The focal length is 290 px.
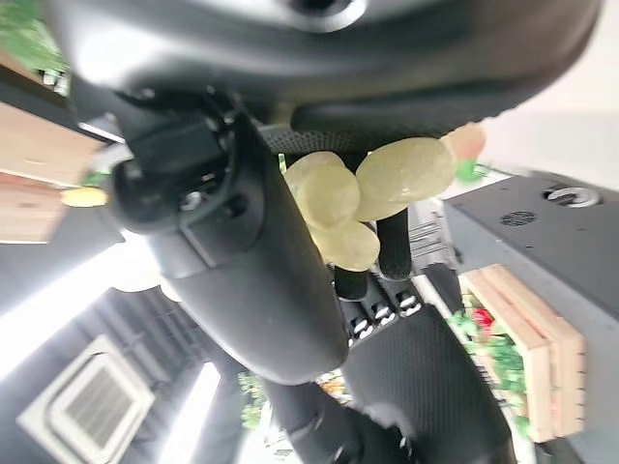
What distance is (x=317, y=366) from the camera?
8.0 cm

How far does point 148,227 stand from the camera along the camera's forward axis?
52 mm

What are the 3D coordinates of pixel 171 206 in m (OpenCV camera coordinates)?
(-0.024, -0.006, 0.052)

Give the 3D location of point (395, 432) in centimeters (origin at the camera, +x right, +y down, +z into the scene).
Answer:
(5.6, 12.1, 18.3)

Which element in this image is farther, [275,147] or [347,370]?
[347,370]

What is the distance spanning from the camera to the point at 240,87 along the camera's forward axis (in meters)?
0.049

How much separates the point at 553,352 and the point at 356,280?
0.822 metres

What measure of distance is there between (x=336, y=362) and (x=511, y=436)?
6.27 inches

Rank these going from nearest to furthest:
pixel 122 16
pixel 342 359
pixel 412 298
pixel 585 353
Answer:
1. pixel 122 16
2. pixel 342 359
3. pixel 412 298
4. pixel 585 353

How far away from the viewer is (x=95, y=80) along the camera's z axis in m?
0.047

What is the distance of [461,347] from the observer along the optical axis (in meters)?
0.194

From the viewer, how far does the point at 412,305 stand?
0.666ft

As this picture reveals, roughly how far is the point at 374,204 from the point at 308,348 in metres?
0.053

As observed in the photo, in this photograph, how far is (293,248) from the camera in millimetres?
64

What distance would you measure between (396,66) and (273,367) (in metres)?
0.072

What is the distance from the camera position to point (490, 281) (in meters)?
0.947

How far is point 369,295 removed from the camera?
0.211 m

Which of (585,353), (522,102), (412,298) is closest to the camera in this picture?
(522,102)

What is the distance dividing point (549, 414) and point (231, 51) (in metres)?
1.088

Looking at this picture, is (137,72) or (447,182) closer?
(137,72)

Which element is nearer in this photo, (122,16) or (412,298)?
(122,16)

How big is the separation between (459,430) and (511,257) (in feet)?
3.111

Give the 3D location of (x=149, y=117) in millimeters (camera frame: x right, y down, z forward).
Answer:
(-27, -21, 50)
